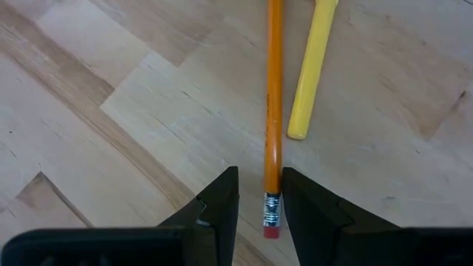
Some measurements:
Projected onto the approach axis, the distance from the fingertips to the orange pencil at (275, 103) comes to two centimetres.
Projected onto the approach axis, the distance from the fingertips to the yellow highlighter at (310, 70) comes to three centimetres.
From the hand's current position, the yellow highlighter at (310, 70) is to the right.
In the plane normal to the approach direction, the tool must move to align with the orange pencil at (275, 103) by one centimetre right and three centimetres up.
